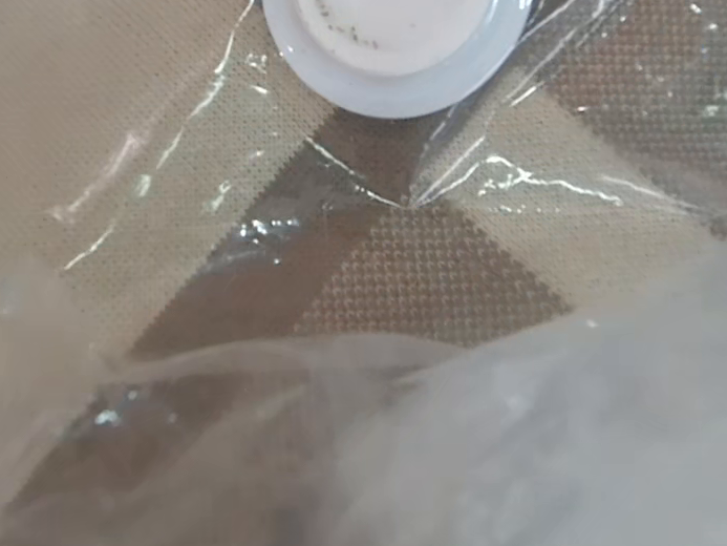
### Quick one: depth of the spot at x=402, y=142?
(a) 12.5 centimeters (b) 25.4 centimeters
(a)

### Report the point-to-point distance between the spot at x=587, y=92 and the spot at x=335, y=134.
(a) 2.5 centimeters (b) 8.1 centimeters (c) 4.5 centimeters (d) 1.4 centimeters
(c)

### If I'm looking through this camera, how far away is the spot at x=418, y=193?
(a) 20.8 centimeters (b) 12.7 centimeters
(b)

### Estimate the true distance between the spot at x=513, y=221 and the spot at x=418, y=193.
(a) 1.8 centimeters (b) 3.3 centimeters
(a)

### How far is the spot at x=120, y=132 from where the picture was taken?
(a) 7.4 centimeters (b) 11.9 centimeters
(b)

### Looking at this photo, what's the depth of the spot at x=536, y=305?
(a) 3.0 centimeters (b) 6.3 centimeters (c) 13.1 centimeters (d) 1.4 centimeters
(c)

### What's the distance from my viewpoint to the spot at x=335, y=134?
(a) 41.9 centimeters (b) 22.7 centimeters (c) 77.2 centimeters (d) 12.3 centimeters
(d)

